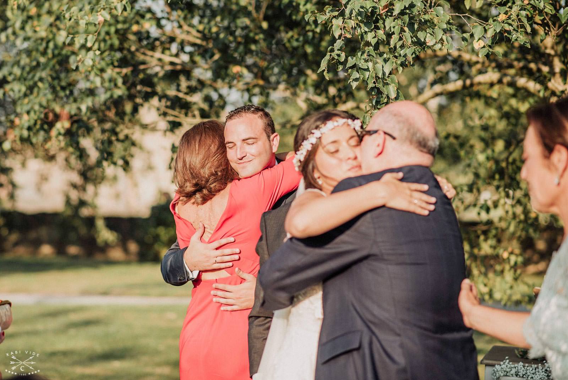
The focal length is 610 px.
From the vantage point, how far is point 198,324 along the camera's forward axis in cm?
323

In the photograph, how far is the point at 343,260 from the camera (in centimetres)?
218

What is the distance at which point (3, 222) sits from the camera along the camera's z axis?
23141mm

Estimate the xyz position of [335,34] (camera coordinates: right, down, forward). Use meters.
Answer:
(0.32, -0.96, 3.80)

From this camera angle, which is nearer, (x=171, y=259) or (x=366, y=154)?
(x=366, y=154)

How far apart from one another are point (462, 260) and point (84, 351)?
25.1 feet

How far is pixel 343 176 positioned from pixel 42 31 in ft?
14.3

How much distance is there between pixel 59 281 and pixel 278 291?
15482 mm

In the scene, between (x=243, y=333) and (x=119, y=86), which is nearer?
(x=243, y=333)

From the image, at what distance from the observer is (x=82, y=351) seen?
8.74m

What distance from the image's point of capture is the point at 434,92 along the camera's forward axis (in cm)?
648

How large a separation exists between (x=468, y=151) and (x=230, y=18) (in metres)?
3.33

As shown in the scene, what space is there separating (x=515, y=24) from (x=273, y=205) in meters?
2.06

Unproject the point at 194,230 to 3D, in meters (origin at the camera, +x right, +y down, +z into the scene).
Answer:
(-0.49, 0.22, 3.35)

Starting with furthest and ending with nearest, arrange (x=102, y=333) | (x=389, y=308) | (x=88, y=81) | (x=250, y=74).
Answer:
(x=102, y=333) > (x=250, y=74) > (x=88, y=81) > (x=389, y=308)

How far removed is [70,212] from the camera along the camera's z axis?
644 inches

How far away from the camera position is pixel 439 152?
10516 mm

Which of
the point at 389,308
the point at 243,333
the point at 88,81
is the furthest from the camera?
the point at 88,81

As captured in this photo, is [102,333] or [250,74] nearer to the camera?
[250,74]

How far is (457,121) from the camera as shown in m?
17.0

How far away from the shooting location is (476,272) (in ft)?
21.0

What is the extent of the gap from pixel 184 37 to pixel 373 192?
4.74 metres

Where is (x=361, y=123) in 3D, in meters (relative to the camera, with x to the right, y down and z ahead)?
(0.32, -0.28, 2.53)
